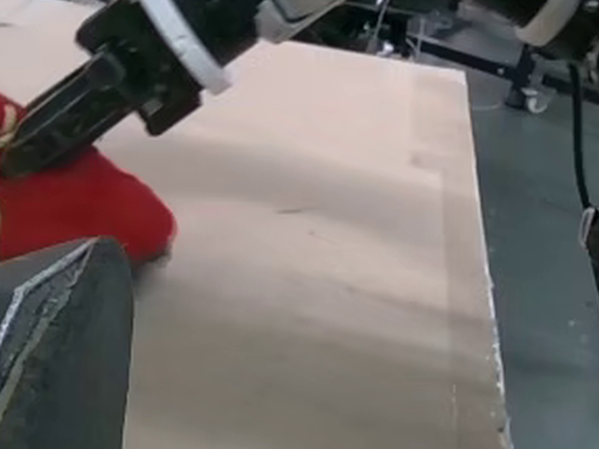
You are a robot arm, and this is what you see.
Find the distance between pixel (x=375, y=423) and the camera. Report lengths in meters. Roughly 0.322 m from the viewpoint.
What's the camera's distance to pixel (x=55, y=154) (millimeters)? Pixel (x=55, y=154) sits about 356 mm away.
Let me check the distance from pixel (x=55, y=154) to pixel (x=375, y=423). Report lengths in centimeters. They're about 17.8 cm apart.
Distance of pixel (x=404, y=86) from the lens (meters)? 0.647 m from the camera.
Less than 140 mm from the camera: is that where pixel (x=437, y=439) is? Nope
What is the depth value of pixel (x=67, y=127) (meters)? About 0.352 m.
